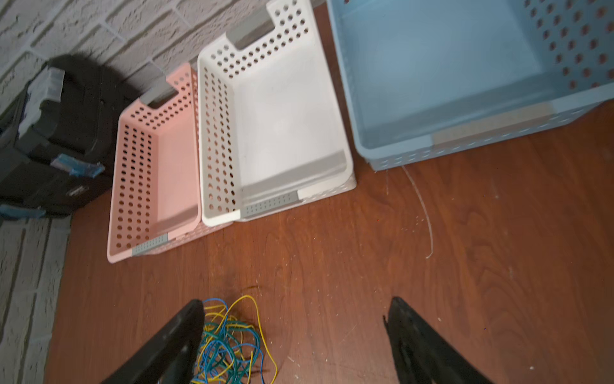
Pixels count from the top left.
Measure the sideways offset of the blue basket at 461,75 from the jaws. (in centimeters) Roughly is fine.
20 cm to the right
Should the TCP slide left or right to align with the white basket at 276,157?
Left
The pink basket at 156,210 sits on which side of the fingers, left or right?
Left
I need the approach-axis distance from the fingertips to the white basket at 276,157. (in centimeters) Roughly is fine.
Approximately 27 cm
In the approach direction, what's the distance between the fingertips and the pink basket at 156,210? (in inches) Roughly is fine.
Approximately 12 in
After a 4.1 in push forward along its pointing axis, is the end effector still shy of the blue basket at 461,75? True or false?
True
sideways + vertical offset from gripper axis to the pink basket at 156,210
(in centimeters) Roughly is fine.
29 cm to the left / 15 cm down
